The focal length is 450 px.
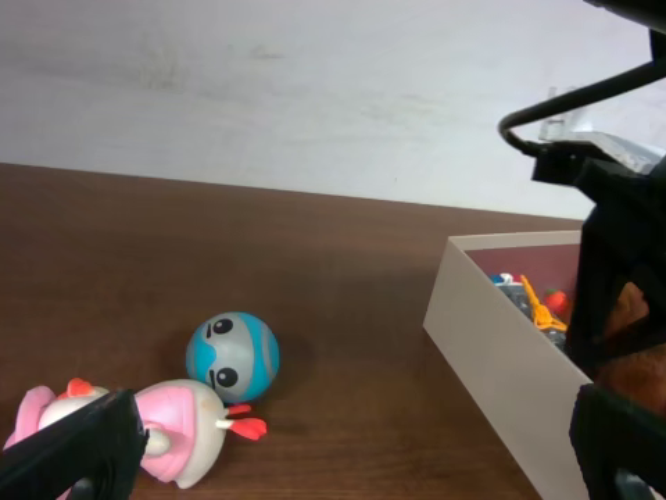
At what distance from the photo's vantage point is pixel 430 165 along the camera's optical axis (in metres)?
0.62

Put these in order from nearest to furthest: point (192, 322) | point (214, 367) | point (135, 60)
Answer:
point (214, 367)
point (192, 322)
point (135, 60)

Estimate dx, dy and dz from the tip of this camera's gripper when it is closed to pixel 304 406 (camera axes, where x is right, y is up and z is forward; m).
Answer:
(-0.024, -0.074, 0.217)

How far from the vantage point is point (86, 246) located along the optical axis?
17.69 inches

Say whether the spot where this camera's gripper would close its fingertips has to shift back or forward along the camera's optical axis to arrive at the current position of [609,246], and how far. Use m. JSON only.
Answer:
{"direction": "forward", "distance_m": 0.102}

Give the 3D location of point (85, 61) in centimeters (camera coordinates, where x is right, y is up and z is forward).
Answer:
(-28.6, 21.8, 53.7)

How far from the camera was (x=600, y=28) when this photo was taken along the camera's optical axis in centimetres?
53.8

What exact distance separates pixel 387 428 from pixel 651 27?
0.874 ft

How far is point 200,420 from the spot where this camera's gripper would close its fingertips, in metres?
0.17

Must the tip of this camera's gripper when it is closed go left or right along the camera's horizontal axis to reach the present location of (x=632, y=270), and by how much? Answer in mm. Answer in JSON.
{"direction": "right", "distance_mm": 123}

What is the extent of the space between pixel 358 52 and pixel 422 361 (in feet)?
1.24

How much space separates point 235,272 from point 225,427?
210 millimetres

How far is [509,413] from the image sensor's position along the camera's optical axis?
0.29m

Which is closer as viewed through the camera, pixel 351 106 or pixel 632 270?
pixel 632 270

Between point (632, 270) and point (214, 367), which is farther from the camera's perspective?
point (214, 367)

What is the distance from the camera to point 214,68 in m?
0.55

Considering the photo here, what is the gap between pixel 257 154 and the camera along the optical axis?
1.974 ft

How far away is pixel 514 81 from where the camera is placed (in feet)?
1.86

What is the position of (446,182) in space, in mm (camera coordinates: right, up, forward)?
(162, 96, 633)

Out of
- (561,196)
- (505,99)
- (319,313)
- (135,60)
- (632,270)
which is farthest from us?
(561,196)

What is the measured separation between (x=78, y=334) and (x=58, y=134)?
34.3cm

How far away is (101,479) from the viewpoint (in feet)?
0.28

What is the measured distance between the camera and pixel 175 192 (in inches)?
22.73

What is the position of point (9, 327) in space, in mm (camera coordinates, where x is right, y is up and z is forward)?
(-239, -57, 346)

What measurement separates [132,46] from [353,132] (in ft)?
0.90

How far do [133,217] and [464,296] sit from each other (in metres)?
0.37
